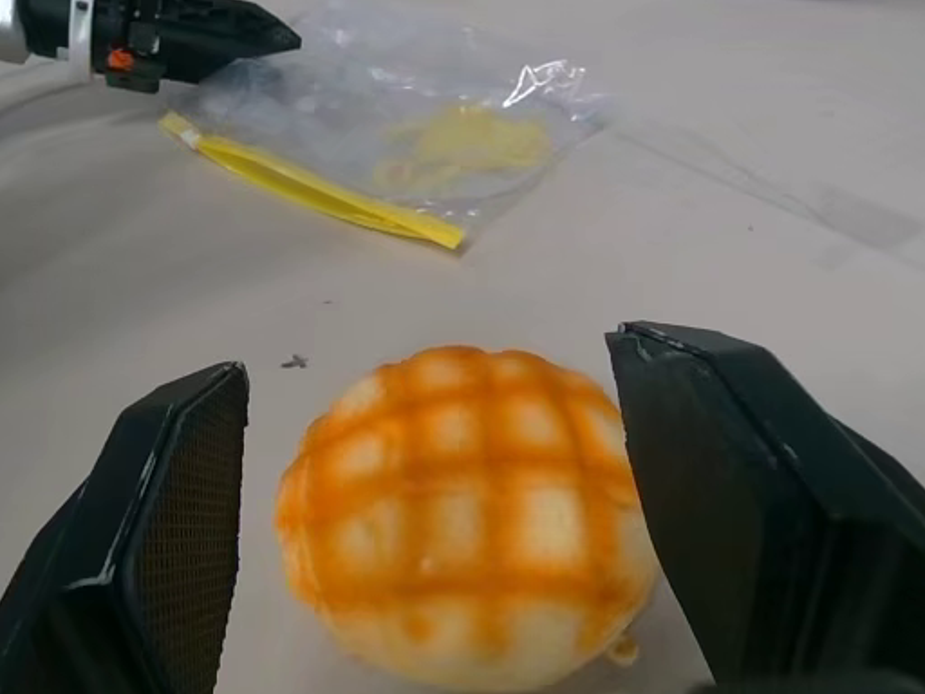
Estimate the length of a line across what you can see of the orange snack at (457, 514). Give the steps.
Real size ~ 8.0 cm
Edge pixels: (418, 355), (502, 691)
Size in pixels = sqrt((502 - 418)**2 + (691 - 355)**2) = 346 px
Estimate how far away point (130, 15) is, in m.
0.369
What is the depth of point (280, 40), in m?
0.395
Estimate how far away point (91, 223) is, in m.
0.327
